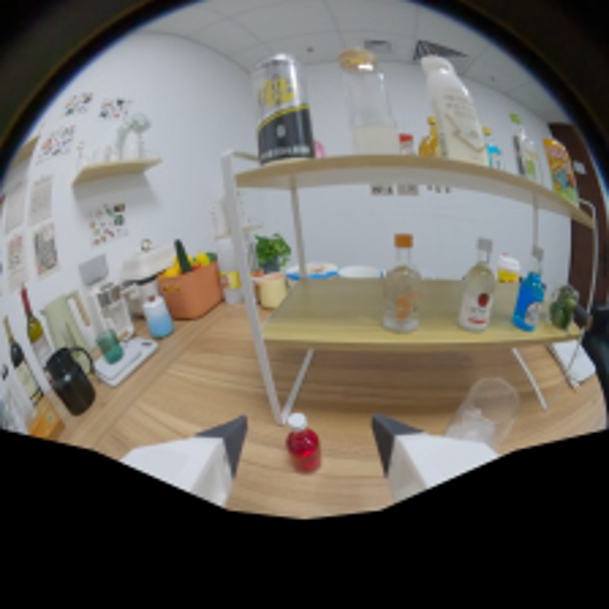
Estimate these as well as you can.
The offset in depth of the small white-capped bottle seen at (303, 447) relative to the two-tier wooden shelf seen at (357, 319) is -4.9 centimeters.
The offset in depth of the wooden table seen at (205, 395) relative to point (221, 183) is -93.5 centimeters.
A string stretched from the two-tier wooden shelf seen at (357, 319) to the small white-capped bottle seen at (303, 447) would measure 15.5 centimeters.
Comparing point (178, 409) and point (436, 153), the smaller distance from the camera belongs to point (436, 153).
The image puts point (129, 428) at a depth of 29.4 centimeters.
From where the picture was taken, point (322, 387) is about 38.9 centimeters away.
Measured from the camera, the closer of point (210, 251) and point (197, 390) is point (197, 390).
